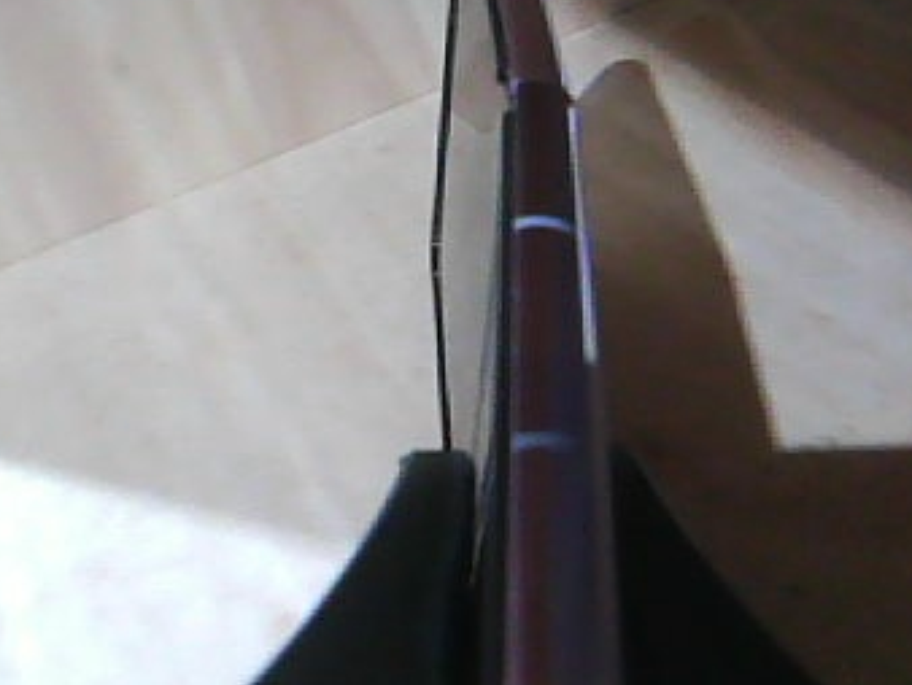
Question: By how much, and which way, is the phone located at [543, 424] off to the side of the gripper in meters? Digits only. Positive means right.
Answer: +0.001

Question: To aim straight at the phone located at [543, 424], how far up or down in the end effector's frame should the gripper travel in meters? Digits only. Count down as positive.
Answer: -0.026

